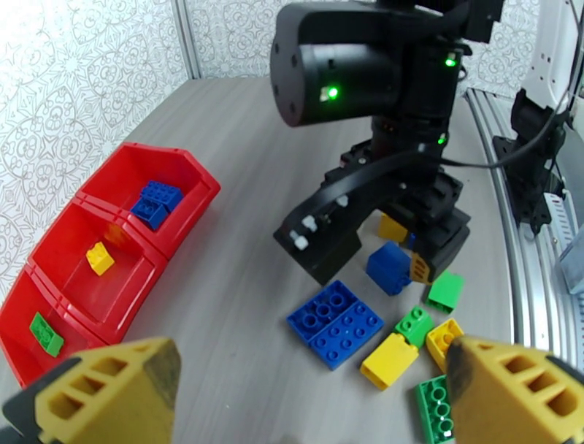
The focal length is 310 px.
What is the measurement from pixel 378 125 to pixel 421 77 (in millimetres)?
51

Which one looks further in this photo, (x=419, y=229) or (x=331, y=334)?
(x=331, y=334)

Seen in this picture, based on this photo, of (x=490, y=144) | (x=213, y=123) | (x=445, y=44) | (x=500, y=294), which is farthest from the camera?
(x=213, y=123)

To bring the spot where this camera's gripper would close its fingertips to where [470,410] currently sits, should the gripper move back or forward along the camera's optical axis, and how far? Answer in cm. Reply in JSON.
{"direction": "back", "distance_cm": 2.3}

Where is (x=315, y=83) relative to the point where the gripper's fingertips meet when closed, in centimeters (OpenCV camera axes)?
(0.2, -10.8, 4.1)

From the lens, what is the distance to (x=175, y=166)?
0.378 meters

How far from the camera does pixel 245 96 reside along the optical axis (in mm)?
606

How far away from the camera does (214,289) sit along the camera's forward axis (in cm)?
31.6

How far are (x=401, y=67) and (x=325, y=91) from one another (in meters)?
0.050

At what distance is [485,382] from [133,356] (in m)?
0.101

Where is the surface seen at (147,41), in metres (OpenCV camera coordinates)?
(-0.379, -0.414, 0.564)

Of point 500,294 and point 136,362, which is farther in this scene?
point 500,294

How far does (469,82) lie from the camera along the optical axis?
0.601 meters

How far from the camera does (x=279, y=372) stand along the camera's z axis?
0.829 ft

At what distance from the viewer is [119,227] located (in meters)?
0.284

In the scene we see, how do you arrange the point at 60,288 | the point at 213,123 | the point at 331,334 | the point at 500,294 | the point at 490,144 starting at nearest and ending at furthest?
the point at 331,334, the point at 500,294, the point at 60,288, the point at 490,144, the point at 213,123

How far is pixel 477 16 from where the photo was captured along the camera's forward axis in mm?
115

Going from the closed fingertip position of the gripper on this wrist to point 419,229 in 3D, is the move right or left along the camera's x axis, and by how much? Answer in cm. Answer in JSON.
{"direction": "right", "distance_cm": 7.8}

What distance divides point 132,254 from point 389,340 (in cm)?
31.2

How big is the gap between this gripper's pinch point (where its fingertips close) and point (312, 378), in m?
0.187

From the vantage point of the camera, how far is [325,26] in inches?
4.79

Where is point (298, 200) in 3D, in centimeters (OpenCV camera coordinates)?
(-0.9, -1.7, 39.4)

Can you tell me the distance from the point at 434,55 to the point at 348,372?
0.849 feet

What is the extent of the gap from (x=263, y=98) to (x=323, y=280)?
49.3 centimetres

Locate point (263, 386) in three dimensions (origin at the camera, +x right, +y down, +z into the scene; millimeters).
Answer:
(-39, 158, 244)

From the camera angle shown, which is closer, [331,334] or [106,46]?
[331,334]

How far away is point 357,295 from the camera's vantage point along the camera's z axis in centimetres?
30.1
